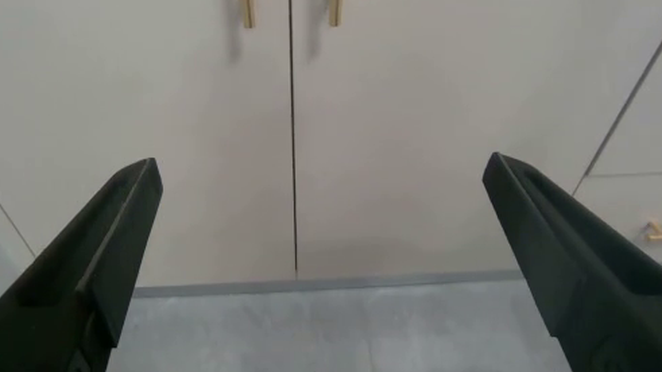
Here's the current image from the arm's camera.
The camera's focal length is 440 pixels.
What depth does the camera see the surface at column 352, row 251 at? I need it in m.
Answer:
Around 0.687 meters.
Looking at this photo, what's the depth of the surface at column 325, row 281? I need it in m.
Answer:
Around 0.824 meters.
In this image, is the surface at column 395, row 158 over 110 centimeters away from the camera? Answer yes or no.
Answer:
No.
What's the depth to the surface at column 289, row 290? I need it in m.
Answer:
Around 0.827 meters.
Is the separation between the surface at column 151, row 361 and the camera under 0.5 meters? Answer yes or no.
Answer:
No.
